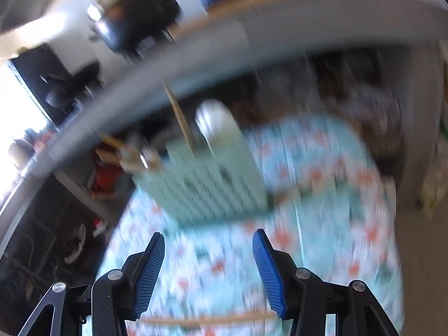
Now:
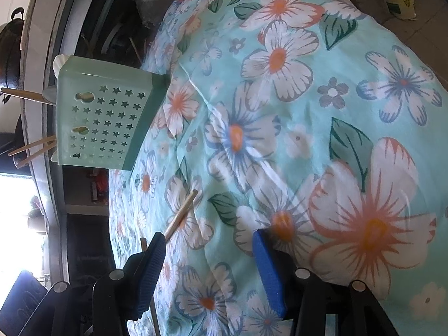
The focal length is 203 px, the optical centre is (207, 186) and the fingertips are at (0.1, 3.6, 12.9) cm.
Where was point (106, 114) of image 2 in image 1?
[221, 195]
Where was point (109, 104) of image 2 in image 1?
[232, 192]
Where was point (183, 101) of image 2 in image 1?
[287, 241]
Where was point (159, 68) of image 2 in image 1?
[266, 179]
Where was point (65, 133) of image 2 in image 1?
[175, 174]
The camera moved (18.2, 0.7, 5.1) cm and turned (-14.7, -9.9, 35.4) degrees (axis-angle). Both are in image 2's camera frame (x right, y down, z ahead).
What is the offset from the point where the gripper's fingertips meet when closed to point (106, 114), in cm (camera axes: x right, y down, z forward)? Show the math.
Same point in image 1: (221, 195)
Lens distortion: too large to triangulate
Depth ≈ 23.0 cm
Right of the camera ≈ -13.3 cm
Down from the camera ≈ -9.4 cm
Offset = (right, down, depth) - fingertips = (-13.3, -9.4, 23.0) - (0.1, 3.6, 12.9) = (-13.4, -13.0, 10.1) cm
Between the fingers? no
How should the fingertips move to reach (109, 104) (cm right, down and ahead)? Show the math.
Same point in image 1: (232, 192)
Lens distortion: too large to triangulate
Depth ≈ 21.9 cm
Right of the camera ≈ -12.4 cm
Down from the camera ≈ -10.3 cm
Offset = (right, down, depth) - fingertips = (-12.4, -10.3, 21.9) - (0.1, 3.6, 12.9) = (-12.5, -13.9, 9.0) cm
Between the fingers? no
